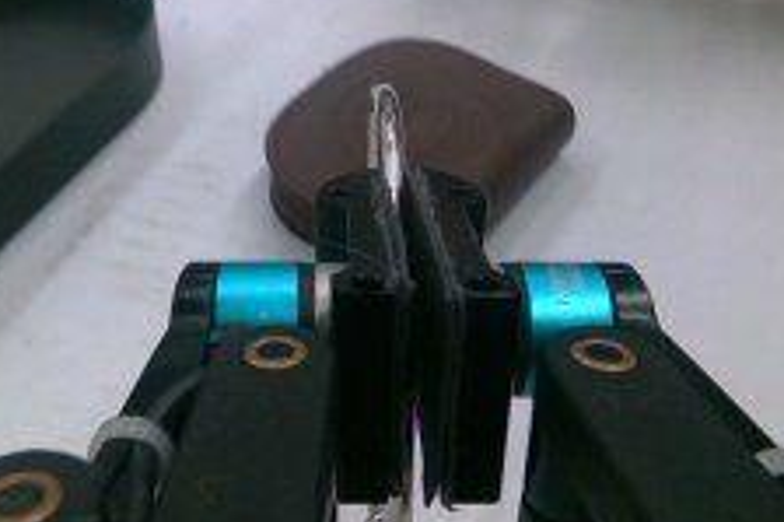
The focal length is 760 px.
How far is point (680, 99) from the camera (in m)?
0.33
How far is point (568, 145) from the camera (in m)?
0.30
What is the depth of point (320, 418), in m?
0.07
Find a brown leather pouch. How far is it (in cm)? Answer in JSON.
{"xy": [488, 124], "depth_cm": 26.8}
